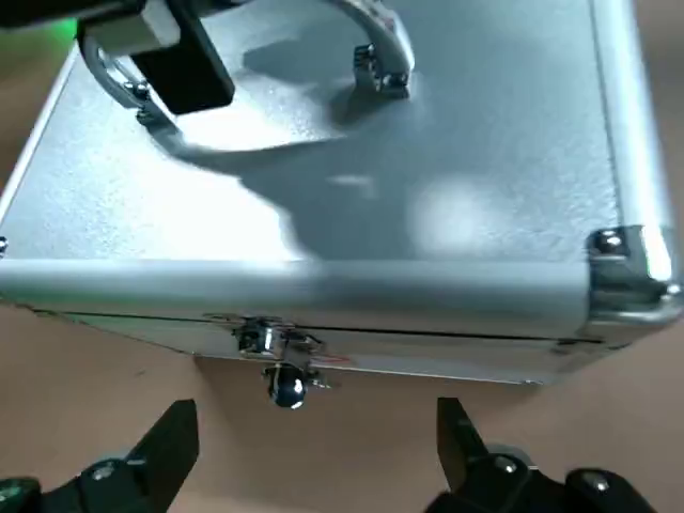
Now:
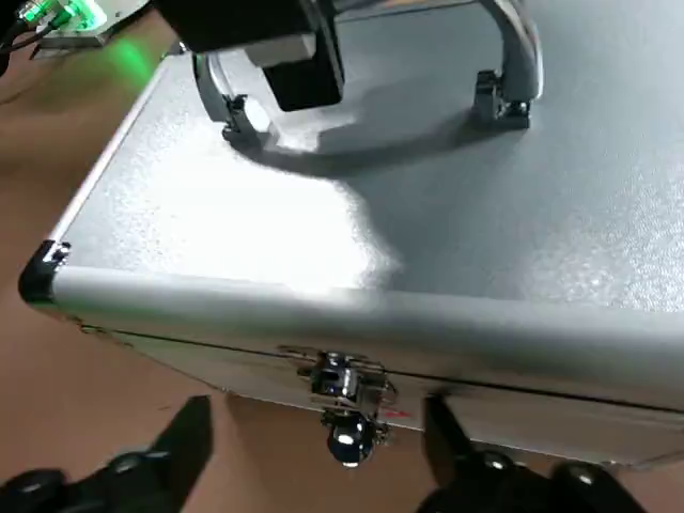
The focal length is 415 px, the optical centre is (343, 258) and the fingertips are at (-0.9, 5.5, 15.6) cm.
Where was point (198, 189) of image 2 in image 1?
[120, 176]
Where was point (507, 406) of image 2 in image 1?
[419, 346]
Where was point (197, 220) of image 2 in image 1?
[121, 206]
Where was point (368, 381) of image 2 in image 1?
[289, 336]
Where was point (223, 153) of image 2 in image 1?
[140, 137]
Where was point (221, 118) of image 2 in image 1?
[132, 104]
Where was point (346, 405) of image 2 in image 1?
[272, 359]
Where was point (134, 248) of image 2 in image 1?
[66, 237]
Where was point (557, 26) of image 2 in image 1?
out of view
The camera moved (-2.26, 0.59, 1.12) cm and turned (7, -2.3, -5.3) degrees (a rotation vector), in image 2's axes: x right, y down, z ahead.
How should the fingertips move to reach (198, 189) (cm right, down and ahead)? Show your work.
Match in image 1: (120, 176)
Lens distortion: small
Without the rotation = (120, 176) rotated by (-7, 2.3, 5.3) degrees = (151, 210)
Disparity in x = 151 - 198 = -47 px
Pixels from centre = 151 - 343 = -192 px
Depth = (focal length · move right - pixels from centre · move ahead) / disparity = (415 · (-2.26) - (-192) · 1.12) / (-47) = (-937.9 - (-215.04)) / (-47) = -722.86 / (-47) = 15.4 cm
Right of the camera = (x - centre x) · depth / focal length = (198 - 343) · 15.4 / 415 = -5.4 cm
Down from the camera = (y - centre y) · depth / focal length = (189 - 258) · 15.4 / 415 = -2.6 cm
Offset = (right, down, depth) - fingertips = (-5.4, -2.6, 15.4) - (-0.9, 5.5, 15.6) = (-4.5, -8.1, -0.2) cm
Would closing now pinch that exact spot? no
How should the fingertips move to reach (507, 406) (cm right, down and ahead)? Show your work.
Match in image 1: (419, 346)
Lens distortion: small
Without the rotation = (419, 346) rotated by (-7, 2.3, 5.3) degrees = (428, 409)
Disparity in x = 428 - 507 = -79 px
Pixels from centre = 428 - 343 = 85 px
Depth = (focal length · move right - pixels from centre · move ahead) / disparity = (415 · (-2.26) - 85 · 1.12) / (-79) = (-937.9 - 95.2) / (-79) = -1033.1 / (-79) = 13.1 cm
Right of the camera = (x - centre x) · depth / focal length = (507 - 343) · 13.1 / 415 = 5.2 cm
Down from the camera = (y - centre y) · depth / focal length = (406 - 258) · 13.1 / 415 = 4.7 cm
Offset = (right, down, depth) - fingertips = (5.2, 4.7, 13.1) - (-0.9, 5.5, 15.6) = (6.1, -0.8, -2.5) cm
Would closing now pinch that exact spot? no
